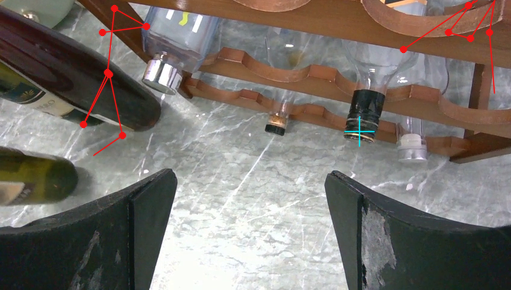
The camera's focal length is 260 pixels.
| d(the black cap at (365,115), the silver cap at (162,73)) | 19.2 centimeters |
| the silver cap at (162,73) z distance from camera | 24.5 centimeters |
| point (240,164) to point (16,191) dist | 28.6 centimeters |
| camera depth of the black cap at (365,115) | 23.9 centimeters |
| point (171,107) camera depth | 43.6 centimeters |
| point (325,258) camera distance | 35.9 centimeters |
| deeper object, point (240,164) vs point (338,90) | Point (240,164) |
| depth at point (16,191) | 32.2 centimeters |
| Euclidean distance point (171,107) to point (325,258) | 33.3 centimeters |
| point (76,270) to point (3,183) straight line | 34.3 centimeters |
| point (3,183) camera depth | 30.4 centimeters |
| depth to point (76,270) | 7.1 centimeters |
